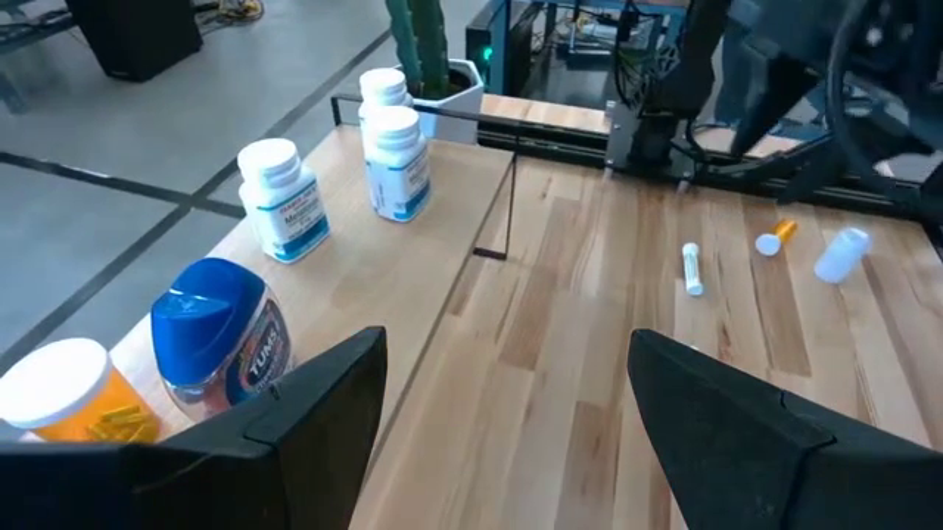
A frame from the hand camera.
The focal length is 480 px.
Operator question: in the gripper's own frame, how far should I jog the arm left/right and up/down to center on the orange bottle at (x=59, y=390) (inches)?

8.0 inches to the left; 2.9 inches down

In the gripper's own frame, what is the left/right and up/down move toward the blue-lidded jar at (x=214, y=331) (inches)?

5.3 inches to the left; 2.0 inches down

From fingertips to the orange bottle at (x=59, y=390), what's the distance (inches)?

Around 9.2 inches

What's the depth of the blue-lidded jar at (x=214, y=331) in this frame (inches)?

Around 8.9 inches

